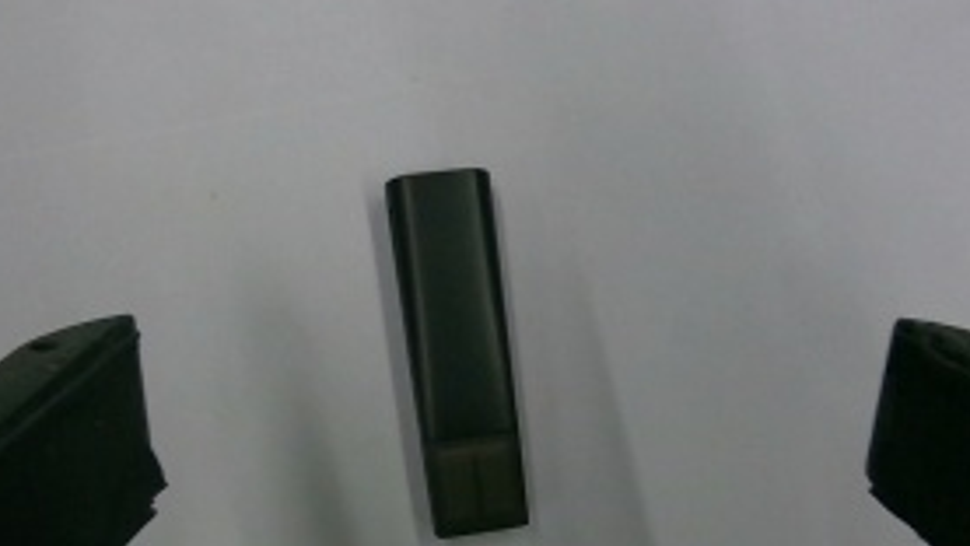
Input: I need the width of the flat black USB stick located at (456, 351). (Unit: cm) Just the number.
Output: 1.7
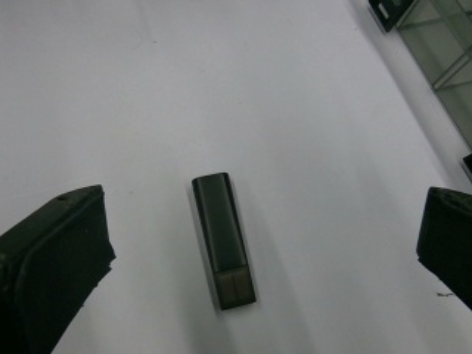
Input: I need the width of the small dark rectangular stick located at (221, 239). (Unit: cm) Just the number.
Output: 1.7
